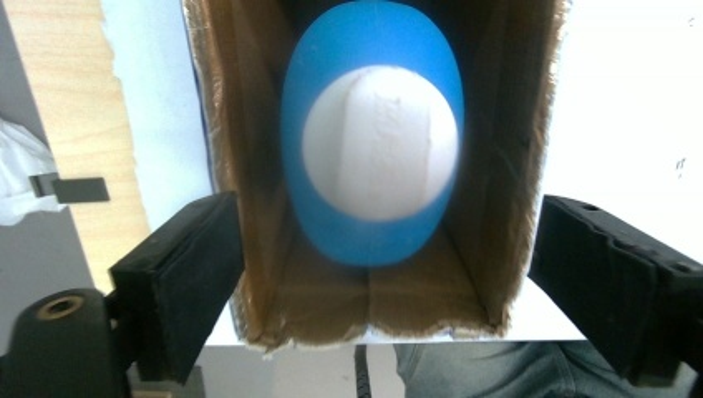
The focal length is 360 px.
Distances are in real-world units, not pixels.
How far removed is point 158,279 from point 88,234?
13.07 inches

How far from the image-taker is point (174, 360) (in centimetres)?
6.8

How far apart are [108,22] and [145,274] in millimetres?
272

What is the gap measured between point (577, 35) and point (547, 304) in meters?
0.214

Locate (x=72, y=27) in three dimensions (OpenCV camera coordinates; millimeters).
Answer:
(-207, -127, 264)

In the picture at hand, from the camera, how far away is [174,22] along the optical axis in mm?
250

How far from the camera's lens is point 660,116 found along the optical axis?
0.848ft

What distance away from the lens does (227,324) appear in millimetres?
319

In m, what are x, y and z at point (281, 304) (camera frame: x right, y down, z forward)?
(-0.029, 0.043, 0.149)

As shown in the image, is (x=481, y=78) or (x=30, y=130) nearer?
(x=481, y=78)

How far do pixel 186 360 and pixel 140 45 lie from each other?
259mm

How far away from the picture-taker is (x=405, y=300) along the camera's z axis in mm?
142

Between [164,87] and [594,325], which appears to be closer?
[594,325]

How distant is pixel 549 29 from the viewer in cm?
9.5

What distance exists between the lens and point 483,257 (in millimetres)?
137

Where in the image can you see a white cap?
[372, 153]

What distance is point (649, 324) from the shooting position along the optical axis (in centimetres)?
6.3

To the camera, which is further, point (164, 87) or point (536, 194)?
point (164, 87)
